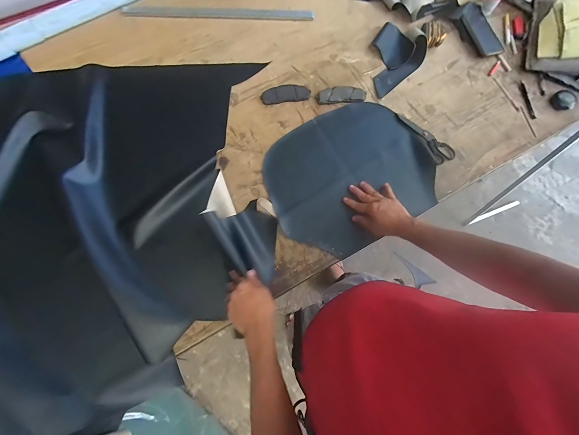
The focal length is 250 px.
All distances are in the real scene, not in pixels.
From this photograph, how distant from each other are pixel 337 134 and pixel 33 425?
0.95 metres

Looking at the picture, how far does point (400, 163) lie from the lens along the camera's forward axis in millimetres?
702

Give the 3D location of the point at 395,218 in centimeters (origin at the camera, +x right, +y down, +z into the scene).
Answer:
(24.2, 0.3, 57.9)

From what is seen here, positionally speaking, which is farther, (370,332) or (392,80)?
(392,80)

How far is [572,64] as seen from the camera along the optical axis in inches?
28.44

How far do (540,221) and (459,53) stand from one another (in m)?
1.33

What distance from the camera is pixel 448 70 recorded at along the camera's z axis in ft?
2.56

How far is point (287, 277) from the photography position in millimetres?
630

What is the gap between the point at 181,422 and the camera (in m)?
1.20

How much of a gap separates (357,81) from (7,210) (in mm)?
997

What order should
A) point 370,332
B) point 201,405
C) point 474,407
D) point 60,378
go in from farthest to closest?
point 201,405, point 60,378, point 370,332, point 474,407

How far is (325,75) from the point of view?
0.79 metres

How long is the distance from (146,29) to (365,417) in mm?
1098

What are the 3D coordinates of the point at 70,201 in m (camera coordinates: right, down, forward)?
(-0.528, -0.040, 0.609)

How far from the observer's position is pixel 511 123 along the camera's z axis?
728 millimetres

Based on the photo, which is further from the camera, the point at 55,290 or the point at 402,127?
the point at 402,127

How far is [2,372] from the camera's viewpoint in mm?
526

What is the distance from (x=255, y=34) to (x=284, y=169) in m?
0.49

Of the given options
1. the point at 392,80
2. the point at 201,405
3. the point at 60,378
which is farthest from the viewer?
the point at 201,405

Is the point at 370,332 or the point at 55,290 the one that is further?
the point at 55,290

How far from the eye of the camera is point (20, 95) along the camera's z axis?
0.75 metres

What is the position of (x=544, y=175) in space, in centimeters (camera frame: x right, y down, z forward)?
(161.2, -26.5, 159.7)

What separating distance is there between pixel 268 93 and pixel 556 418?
0.81 metres
